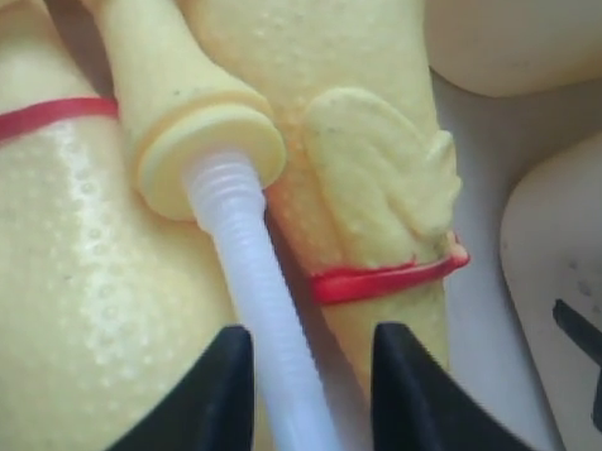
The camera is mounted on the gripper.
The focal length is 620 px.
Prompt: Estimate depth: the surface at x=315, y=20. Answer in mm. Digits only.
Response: 172

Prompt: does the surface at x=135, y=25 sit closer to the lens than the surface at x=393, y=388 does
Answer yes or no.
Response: No

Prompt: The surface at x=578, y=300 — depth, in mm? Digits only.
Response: 223

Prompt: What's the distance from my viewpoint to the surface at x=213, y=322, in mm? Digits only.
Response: 167

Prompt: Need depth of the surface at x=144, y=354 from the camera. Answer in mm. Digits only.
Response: 156

